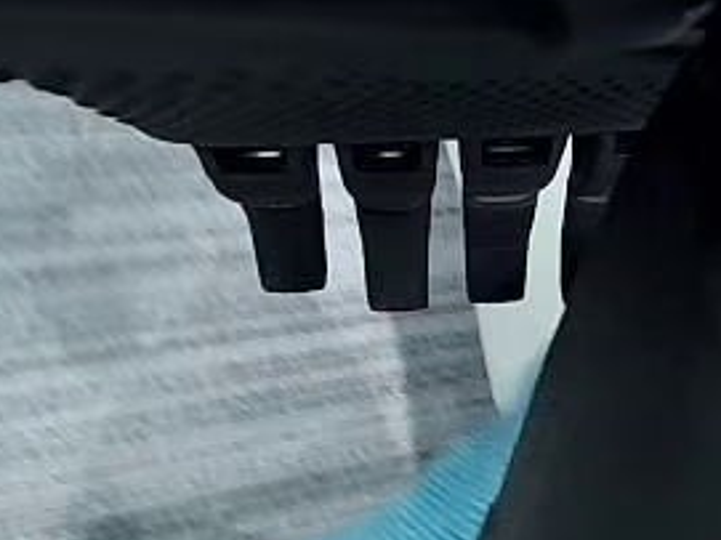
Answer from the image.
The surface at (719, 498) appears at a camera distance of 60 mm.
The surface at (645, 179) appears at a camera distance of 68 mm.
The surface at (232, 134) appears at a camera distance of 93 mm.
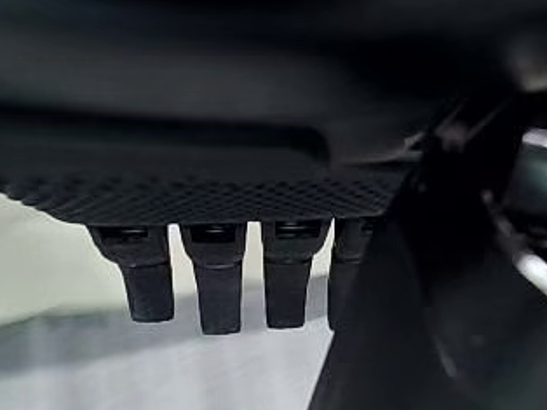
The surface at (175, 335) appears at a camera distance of 622 mm.
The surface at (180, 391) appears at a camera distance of 590 mm.
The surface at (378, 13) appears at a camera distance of 52 mm.
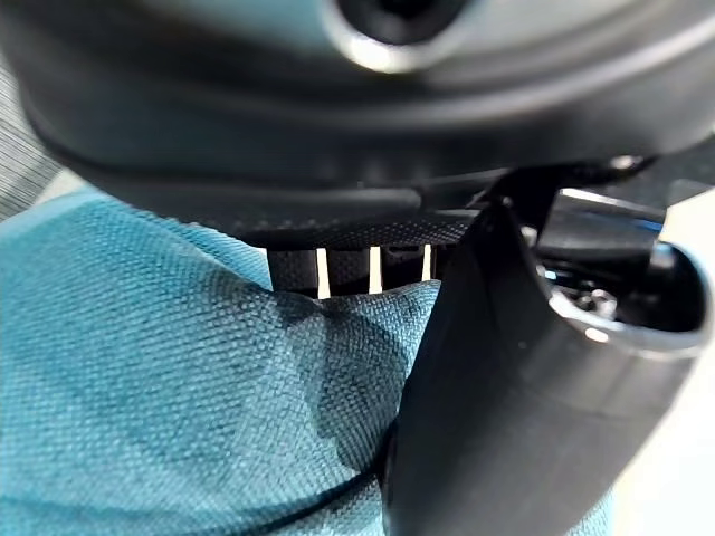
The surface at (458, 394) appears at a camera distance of 67 mm.
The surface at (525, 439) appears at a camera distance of 61 mm.
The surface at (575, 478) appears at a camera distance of 62 mm.
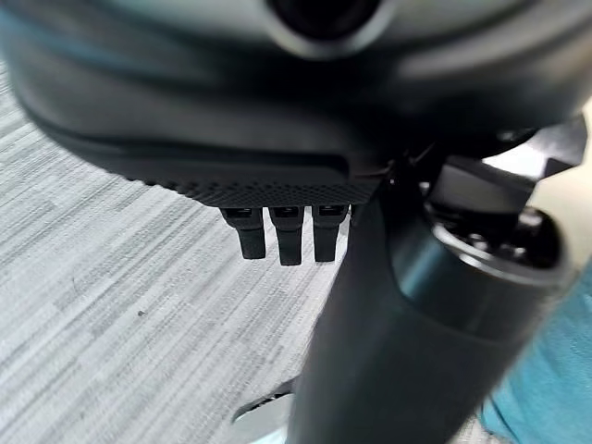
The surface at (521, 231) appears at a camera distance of 56 mm.
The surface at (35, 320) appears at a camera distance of 582 mm.
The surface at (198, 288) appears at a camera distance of 640 mm.
